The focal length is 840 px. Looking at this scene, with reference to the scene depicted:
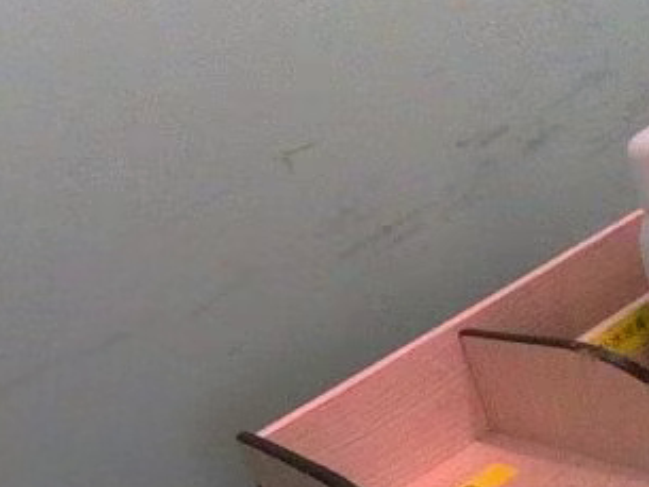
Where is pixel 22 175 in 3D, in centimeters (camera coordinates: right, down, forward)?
(-12.7, -2.9, 34.2)

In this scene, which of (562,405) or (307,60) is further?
(307,60)

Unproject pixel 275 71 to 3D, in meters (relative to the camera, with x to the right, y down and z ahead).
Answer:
(-0.023, -0.078, 0.393)

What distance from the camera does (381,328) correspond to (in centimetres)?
43.6

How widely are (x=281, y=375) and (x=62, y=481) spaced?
0.12m

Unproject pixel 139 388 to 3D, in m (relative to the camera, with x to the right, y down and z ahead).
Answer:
(-0.085, 0.067, 0.377)

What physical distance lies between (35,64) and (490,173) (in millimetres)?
238

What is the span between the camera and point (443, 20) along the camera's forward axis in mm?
433

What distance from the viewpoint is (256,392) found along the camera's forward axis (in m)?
0.41

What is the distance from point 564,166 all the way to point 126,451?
0.28 meters

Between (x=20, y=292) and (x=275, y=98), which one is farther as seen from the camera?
(x=275, y=98)

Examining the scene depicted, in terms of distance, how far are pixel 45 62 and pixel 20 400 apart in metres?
0.15

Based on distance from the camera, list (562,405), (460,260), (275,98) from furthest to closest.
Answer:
1. (460,260)
2. (275,98)
3. (562,405)

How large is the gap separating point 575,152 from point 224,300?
0.705 feet

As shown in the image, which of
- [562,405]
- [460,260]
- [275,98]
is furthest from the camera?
[460,260]

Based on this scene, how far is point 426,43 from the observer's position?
1.410 ft

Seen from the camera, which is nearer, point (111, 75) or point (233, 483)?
point (111, 75)

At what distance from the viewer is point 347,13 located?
1.337ft

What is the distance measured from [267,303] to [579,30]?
0.731ft

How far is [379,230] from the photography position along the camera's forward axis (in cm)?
42.9

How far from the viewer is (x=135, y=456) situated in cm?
38.0

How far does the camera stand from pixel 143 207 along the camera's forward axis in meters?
0.37

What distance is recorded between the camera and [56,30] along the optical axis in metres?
0.34
